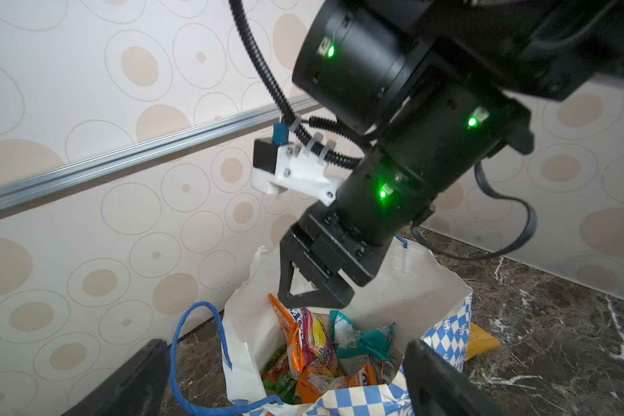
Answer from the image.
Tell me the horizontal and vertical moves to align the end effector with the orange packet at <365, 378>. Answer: 106 mm right, 244 mm down
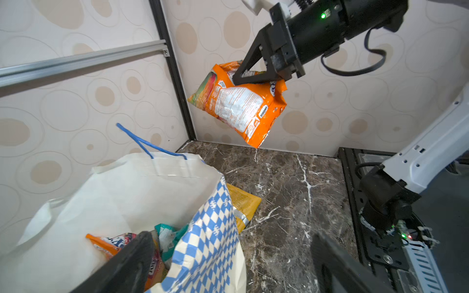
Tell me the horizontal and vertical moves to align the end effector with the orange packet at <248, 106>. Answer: 21 mm right, 33 mm up
